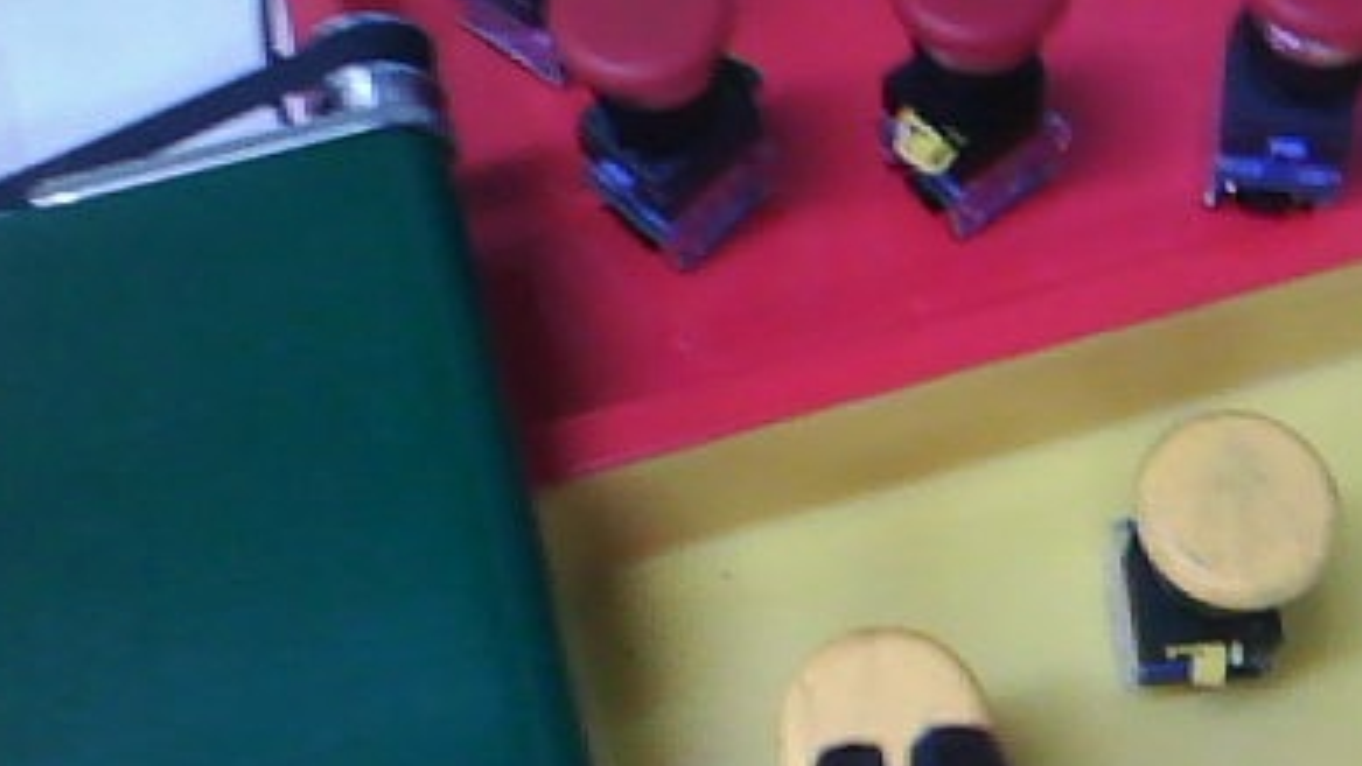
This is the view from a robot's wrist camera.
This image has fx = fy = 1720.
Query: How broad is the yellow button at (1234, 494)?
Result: ~0.036 m.
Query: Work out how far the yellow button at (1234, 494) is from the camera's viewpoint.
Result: ~0.312 m.
